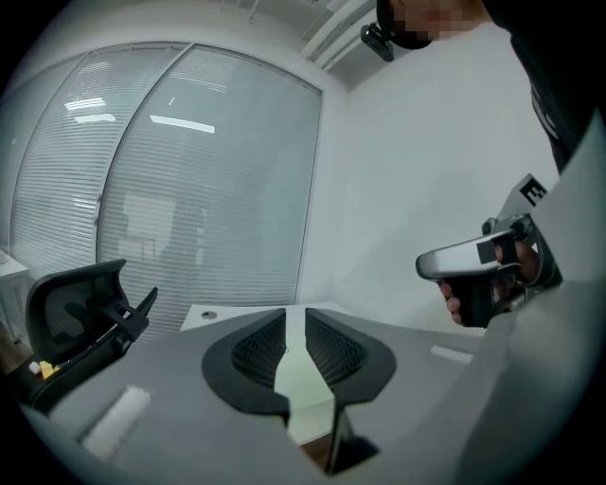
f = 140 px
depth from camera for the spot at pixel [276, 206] roughly 72.7 cm
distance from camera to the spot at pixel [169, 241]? roughly 48.1 cm
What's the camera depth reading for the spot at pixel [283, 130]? roughly 71.7 cm
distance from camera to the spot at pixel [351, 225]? roughly 86.8 cm
